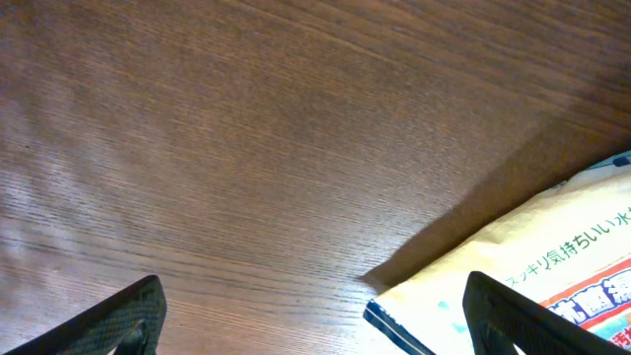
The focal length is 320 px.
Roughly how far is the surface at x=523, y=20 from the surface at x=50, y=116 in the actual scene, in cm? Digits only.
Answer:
24.2
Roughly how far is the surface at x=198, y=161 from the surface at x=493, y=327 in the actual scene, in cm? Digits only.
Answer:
15.1
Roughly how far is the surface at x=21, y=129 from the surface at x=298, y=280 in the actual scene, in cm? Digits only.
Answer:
17.2
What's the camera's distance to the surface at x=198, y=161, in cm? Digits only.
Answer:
17.4
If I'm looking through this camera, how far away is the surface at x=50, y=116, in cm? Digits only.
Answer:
16.2
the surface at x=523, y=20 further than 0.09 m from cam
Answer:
Yes
